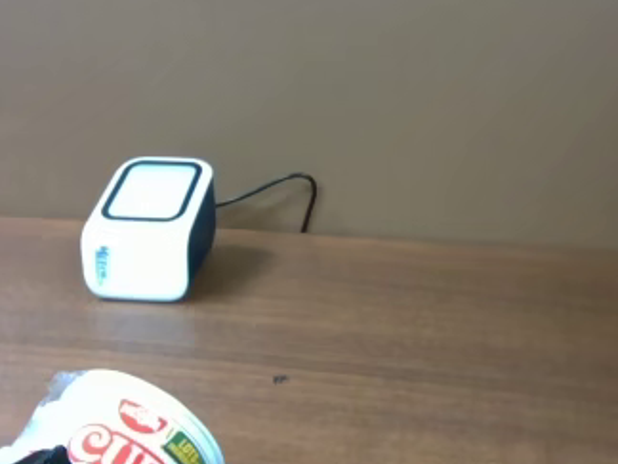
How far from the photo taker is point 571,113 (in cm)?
54.7

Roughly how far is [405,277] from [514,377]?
0.528 feet

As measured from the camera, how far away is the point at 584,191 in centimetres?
57.4

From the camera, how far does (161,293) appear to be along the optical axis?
52.1 cm

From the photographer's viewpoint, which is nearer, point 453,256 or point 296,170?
point 453,256

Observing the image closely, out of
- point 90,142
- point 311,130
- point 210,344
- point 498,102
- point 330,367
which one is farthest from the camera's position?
point 90,142

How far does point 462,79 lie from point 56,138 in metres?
0.416

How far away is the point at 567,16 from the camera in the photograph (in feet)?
1.694

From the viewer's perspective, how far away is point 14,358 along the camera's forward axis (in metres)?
0.459

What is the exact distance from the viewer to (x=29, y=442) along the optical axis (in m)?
0.264

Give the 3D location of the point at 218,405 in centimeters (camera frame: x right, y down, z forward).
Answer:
(-5.7, 11.2, 40.1)

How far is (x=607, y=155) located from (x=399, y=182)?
0.648 feet

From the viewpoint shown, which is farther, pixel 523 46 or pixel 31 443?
pixel 523 46

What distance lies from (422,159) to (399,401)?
0.274 metres

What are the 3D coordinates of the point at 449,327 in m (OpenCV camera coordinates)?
(0.110, 0.075, 0.473)

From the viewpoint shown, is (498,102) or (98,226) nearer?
(98,226)

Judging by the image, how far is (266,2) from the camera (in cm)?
56.7

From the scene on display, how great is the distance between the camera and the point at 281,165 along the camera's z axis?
0.628 m

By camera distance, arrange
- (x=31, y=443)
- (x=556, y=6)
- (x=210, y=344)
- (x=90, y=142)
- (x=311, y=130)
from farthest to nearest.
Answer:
(x=90, y=142) > (x=311, y=130) > (x=556, y=6) > (x=210, y=344) > (x=31, y=443)

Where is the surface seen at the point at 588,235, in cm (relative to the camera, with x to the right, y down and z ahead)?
(27.9, 0.4, 59.0)

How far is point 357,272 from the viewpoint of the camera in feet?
1.848

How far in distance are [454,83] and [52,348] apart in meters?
0.399

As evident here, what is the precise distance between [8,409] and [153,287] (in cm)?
14.6
